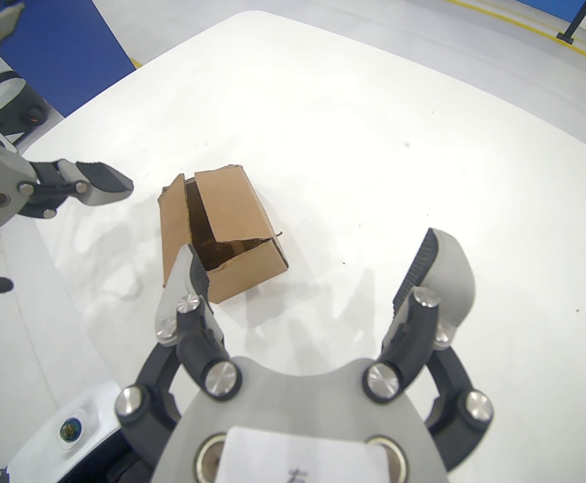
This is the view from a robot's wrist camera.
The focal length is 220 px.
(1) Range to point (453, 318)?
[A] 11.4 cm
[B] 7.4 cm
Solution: B
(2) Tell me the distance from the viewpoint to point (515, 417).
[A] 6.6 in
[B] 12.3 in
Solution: A
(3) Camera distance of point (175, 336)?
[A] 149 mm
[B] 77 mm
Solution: B
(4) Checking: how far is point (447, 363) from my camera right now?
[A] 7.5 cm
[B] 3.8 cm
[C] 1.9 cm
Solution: A
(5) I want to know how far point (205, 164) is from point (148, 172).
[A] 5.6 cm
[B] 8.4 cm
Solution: B
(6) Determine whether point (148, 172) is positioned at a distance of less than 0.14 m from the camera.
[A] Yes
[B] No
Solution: B
